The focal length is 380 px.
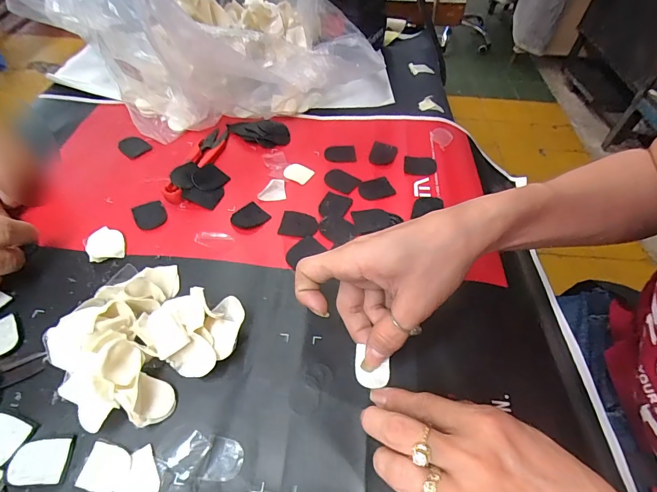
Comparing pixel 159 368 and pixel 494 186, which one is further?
pixel 494 186

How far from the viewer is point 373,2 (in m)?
0.51

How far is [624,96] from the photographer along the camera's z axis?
5.458 ft

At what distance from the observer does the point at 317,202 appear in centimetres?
36.4

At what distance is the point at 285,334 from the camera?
0.929 ft

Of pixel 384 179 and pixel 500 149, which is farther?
pixel 500 149

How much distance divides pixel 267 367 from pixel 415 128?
0.32 metres

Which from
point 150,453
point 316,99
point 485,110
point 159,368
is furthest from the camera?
point 485,110

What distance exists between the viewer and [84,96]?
0.47 metres

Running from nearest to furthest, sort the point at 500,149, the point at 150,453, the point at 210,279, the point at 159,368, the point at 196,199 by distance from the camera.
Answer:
the point at 150,453, the point at 159,368, the point at 210,279, the point at 196,199, the point at 500,149

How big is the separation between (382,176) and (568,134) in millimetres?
1685

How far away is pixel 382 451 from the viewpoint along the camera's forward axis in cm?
20.7

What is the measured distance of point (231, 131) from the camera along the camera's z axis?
0.43 m

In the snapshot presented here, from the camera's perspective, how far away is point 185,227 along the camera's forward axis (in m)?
0.34

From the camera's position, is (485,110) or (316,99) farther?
(485,110)

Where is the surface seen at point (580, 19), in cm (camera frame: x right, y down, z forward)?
(120.1, -108.2, 181.0)

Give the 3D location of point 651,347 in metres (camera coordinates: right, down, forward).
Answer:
(0.209, 0.066, 0.245)

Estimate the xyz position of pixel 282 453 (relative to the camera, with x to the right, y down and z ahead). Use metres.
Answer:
(-0.028, 0.127, 0.233)

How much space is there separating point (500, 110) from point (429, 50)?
1476mm

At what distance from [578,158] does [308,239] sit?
173.1 centimetres

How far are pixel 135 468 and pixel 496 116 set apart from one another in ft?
6.53

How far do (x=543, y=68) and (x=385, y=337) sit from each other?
2.26 meters

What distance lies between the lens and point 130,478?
0.22m
